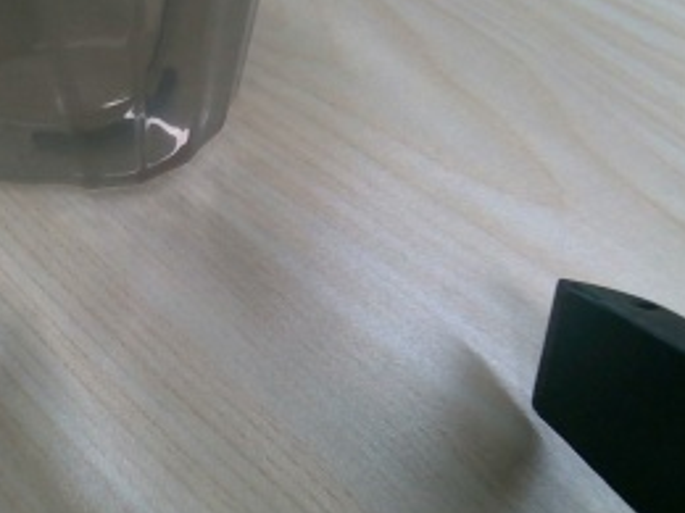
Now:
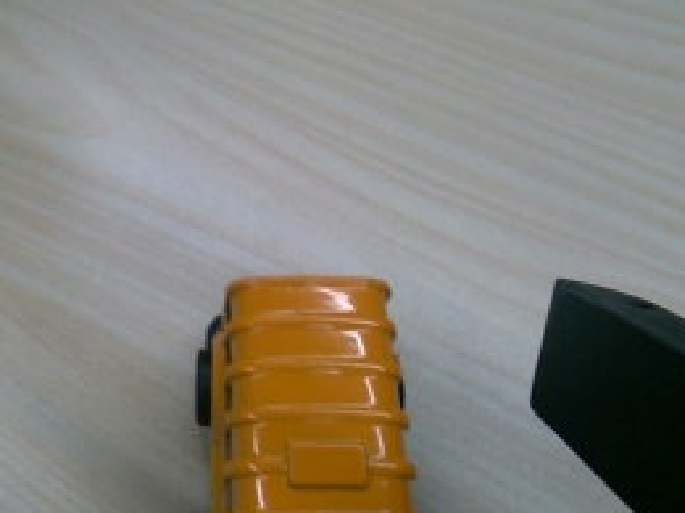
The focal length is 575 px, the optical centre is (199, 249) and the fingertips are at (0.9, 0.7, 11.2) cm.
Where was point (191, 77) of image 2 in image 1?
[669, 141]
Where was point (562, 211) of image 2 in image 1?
out of view
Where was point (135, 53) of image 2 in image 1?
[586, 92]
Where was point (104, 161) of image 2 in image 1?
[564, 243]
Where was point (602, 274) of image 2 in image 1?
out of view
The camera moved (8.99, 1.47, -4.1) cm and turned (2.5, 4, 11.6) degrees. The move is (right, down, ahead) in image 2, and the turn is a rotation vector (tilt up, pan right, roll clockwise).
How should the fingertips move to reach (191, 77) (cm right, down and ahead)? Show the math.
Same point in image 1: (669, 141)
Lens distortion: small
Without the rotation = (669, 141) rotated by (-2.5, -4, -11.6) degrees = (575, 89)
Shift in x = 575 − 191 = 384 px
Pixels from centre = 575 − 199 = 376 px
Depth = (focal length × move right − pixels from centre × move ahead) / shift = (575 × 8.99 − 376 × (-4.1)) / 384 = (5169.25 − (-1541.6)) / 384 = 6710.85 / 384 = 17.5 cm
Right of the camera = (x − centre x) × depth / focal length = (191 − 199) × 17.5 / 575 = -0.2 cm
Down from the camera = (y − centre y) × depth / focal length = (77 − 249) × 17.5 / 575 = -5.2 cm
Offset = (right, down, depth) − fingertips = (-0.2, -5.2, 17.5) − (0.9, 0.7, 11.2) = (-1.1, -5.9, 6.3) cm
Between the fingers? no
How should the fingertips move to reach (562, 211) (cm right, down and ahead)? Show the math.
Same point in image 1: out of view, so can't triangulate
Depth ≈ 15.0 cm
Right of the camera = (x − centre x) × depth / focal length = (562 − 199) × 15.0 / 575 = 9.5 cm
Down from the camera = (y − centre y) × depth / focal length = (211 − 249) × 15.0 / 575 = -1.0 cm
Offset = (right, down, depth) − fingertips = (9.5, -1.0, 15.0) − (0.9, 0.7, 11.2) = (8.6, -1.7, 3.8) cm
Between the fingers? no
